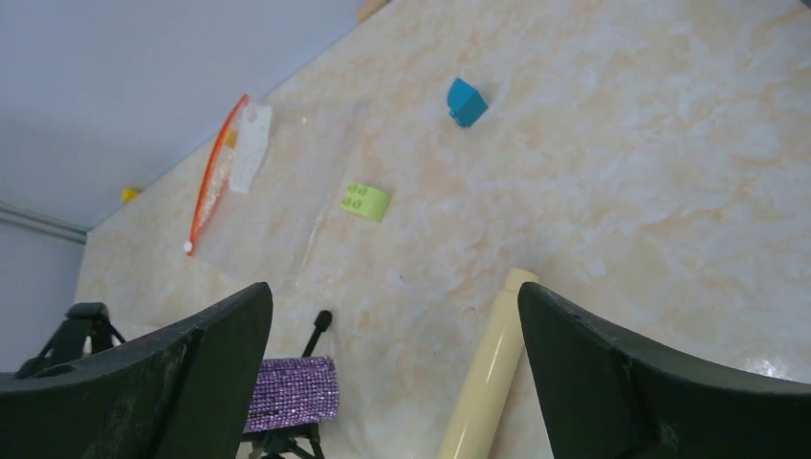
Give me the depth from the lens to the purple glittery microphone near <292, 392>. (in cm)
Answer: It's 22.6 cm away.
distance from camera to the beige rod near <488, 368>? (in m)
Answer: 0.305 m from the camera.
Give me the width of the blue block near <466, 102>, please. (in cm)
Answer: Approximately 3.9 cm.
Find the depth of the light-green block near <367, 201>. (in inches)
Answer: I'd estimate 17.6 in.
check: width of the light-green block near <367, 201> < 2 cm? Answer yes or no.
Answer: No.
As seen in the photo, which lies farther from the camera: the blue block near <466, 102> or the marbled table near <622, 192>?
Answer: I'd go with the blue block.
